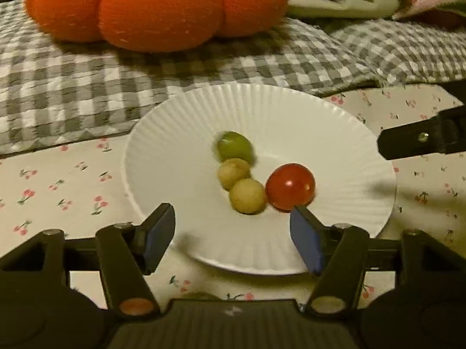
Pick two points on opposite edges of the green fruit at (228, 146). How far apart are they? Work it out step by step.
Physical span ~ 3.2 cm
Endpoints: (215, 145), (253, 150)
Span in pixels = sqrt((253 - 215)**2 + (150 - 145)**2) = 38 px
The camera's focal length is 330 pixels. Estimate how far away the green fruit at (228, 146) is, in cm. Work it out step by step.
Distance = focal length * physical span / span in pixels = 330 * 3.2 / 38 = 27.8 cm
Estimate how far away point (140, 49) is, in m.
0.304
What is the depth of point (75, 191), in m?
0.246
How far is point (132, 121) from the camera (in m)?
0.304
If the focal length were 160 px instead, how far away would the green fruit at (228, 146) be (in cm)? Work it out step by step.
Distance = focal length * physical span / span in pixels = 160 * 3.2 / 38 = 13.5 cm
